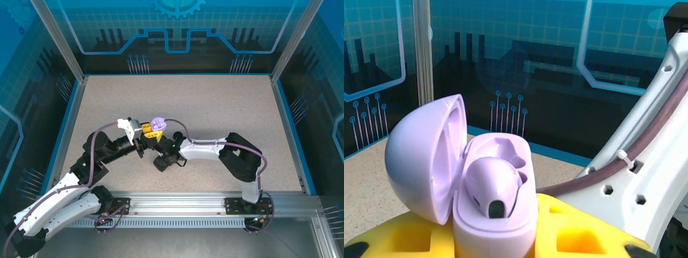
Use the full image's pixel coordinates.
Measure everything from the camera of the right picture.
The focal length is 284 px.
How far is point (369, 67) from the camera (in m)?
0.779
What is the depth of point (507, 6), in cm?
76.2
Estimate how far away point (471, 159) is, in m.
0.080
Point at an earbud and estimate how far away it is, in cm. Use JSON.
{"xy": [493, 185], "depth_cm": 6.0}
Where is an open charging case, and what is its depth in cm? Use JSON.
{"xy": [499, 222], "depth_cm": 5.9}
